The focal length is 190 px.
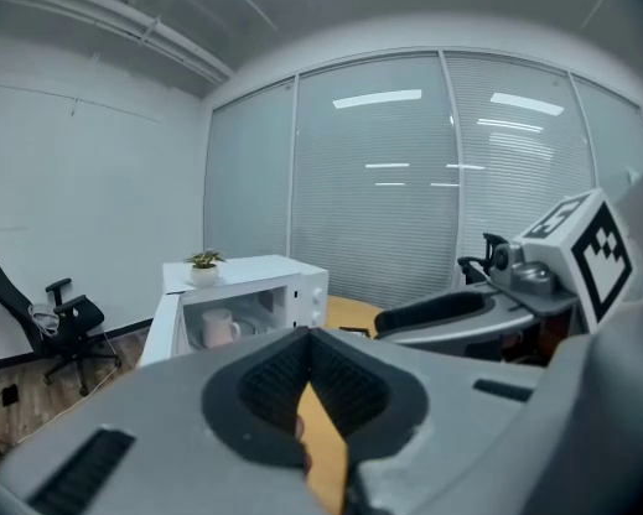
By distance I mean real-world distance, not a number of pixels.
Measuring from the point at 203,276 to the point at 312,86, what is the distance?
1564 mm

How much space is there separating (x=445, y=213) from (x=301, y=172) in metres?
0.977

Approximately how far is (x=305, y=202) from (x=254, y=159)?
64.0cm

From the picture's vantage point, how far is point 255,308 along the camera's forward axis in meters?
0.683

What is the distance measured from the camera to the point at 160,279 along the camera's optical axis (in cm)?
150.5

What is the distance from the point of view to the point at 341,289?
4.152ft

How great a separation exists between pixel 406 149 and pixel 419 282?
0.813 metres

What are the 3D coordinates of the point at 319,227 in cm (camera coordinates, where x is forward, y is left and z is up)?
(126.0, 1.6, 20.7)

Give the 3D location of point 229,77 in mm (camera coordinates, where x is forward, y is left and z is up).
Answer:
(1343, 987, 1941)

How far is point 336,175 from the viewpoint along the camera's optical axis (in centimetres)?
115.7

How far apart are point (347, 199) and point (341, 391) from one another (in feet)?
3.838

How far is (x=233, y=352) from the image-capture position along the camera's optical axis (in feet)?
0.252

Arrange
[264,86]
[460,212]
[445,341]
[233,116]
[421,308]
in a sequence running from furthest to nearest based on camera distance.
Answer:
1. [233,116]
2. [264,86]
3. [460,212]
4. [421,308]
5. [445,341]

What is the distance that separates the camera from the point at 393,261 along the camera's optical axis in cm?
111.3

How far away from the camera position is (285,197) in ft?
4.329

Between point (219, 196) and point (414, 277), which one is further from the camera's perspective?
point (219, 196)

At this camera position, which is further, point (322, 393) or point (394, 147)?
point (394, 147)

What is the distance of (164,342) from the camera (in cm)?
17.7

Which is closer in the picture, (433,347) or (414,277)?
(433,347)

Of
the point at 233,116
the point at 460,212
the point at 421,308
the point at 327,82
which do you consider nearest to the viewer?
the point at 421,308

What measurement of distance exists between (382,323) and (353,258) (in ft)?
3.449

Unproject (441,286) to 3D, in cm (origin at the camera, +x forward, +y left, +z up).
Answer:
(102.6, -71.7, -18.7)

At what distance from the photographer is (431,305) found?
156mm
